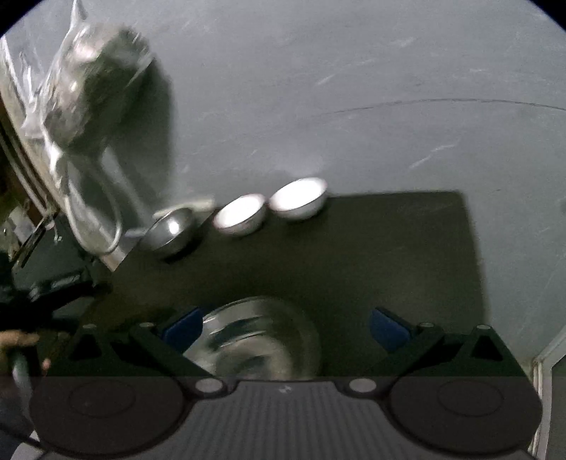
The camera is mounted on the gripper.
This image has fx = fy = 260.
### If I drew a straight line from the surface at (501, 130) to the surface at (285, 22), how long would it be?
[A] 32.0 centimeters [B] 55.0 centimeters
[A] 32.0 centimeters

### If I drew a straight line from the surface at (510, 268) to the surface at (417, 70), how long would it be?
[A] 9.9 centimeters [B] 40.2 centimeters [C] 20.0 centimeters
[B] 40.2 centimeters

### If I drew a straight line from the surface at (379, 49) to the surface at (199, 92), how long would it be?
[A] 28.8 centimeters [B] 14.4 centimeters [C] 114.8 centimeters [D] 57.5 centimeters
[A] 28.8 centimeters

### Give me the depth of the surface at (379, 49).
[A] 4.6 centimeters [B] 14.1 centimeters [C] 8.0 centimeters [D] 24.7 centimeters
[D] 24.7 centimeters

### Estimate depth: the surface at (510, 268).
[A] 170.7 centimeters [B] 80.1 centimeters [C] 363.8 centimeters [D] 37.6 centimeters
[D] 37.6 centimeters

